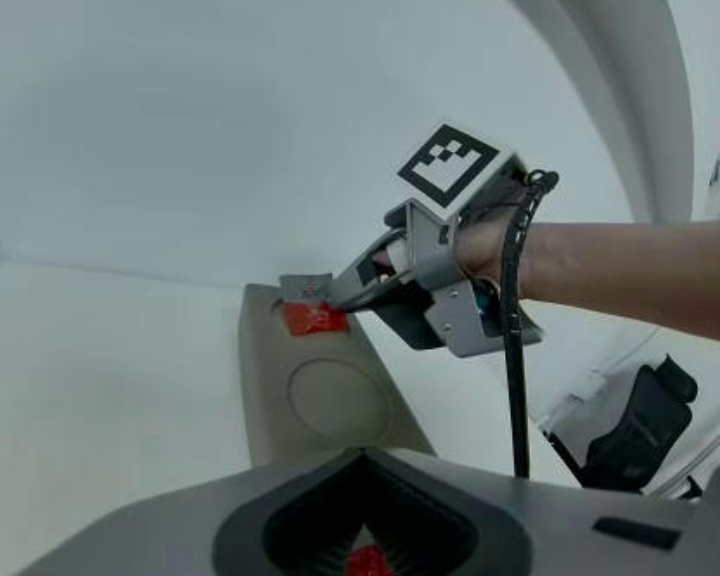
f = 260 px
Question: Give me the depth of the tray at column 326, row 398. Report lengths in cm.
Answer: ~17.7 cm

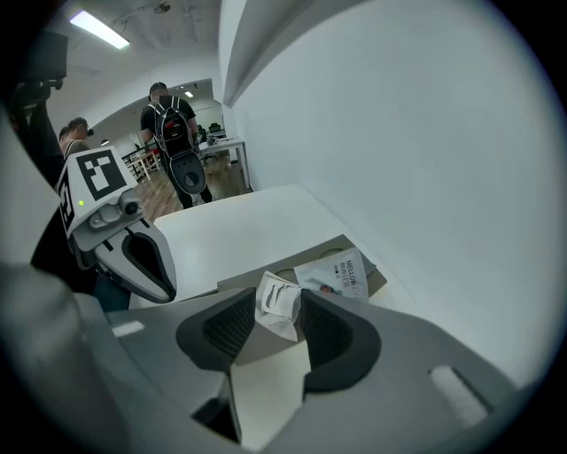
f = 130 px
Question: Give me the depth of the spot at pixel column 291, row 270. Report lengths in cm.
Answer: ~20.0 cm

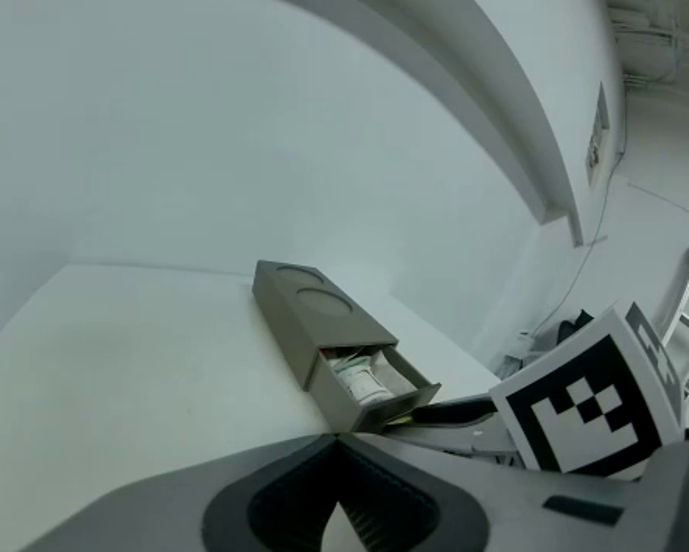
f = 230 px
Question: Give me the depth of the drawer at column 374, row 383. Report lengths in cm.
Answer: ~22.6 cm

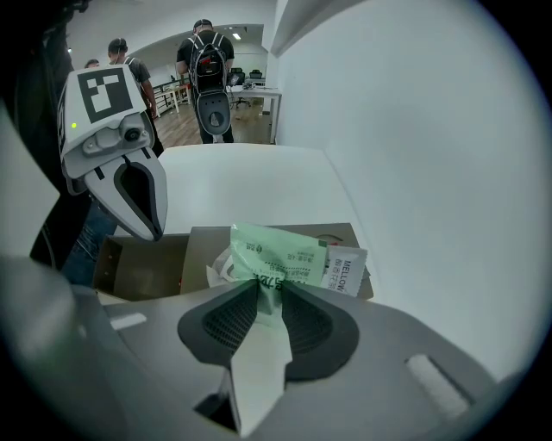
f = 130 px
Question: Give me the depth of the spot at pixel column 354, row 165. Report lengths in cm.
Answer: ~29.7 cm

